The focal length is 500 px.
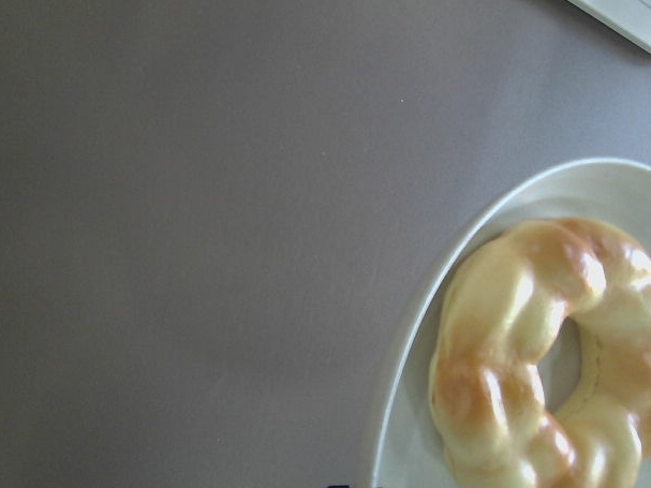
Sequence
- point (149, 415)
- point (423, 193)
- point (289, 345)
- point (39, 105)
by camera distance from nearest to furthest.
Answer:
point (39, 105) < point (149, 415) < point (289, 345) < point (423, 193)

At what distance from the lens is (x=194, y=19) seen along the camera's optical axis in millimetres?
253

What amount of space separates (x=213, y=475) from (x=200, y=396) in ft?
0.16

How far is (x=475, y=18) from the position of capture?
1.039 ft

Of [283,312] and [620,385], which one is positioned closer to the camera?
[620,385]

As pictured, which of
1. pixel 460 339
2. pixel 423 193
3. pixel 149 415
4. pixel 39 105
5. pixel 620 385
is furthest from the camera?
pixel 423 193

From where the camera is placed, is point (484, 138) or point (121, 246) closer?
point (121, 246)

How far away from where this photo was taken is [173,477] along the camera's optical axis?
0.882ft

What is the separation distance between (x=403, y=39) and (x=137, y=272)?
0.665 feet

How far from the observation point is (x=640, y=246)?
0.18 meters

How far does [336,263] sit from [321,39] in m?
0.13

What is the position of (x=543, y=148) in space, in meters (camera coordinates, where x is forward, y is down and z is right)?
(0.347, -0.066, 0.150)

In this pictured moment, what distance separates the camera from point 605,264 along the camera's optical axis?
0.17 meters

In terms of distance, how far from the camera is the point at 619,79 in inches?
14.53

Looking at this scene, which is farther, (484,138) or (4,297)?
(484,138)

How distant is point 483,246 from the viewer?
0.17 metres

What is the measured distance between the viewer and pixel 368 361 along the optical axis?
30.9 centimetres

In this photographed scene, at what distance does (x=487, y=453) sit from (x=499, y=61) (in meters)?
0.26

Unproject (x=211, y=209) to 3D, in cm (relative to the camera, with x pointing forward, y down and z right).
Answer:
(26.5, -1.8, -6.0)

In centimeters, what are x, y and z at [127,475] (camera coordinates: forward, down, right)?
(26.0, 12.2, -10.5)

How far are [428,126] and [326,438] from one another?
7.95 inches

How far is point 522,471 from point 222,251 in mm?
177

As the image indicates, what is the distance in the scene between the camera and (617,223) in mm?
197
